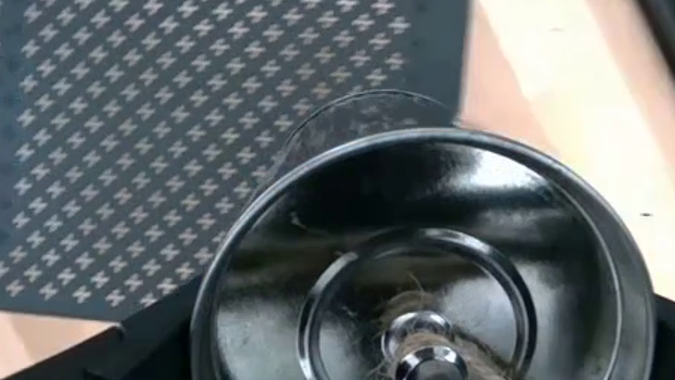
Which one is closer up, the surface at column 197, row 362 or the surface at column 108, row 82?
the surface at column 197, row 362
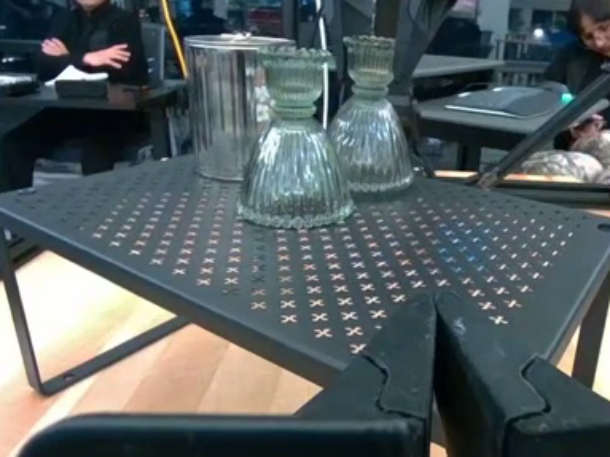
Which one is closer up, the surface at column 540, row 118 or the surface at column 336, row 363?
the surface at column 336, row 363
